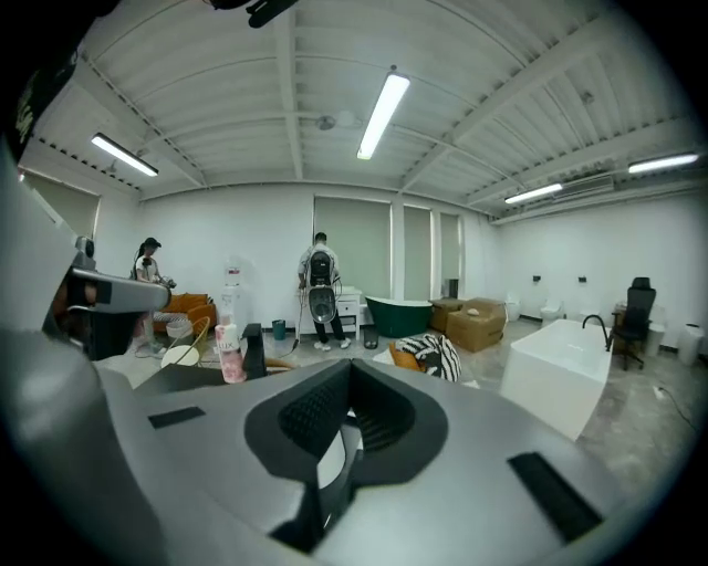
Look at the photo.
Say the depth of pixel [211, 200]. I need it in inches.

95.0 in

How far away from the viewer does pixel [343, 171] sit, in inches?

106.2 in

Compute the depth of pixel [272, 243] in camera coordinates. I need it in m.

2.742 m

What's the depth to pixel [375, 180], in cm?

282.4 cm

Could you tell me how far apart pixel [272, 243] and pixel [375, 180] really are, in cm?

219.8 cm

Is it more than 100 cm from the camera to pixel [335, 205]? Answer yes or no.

Yes

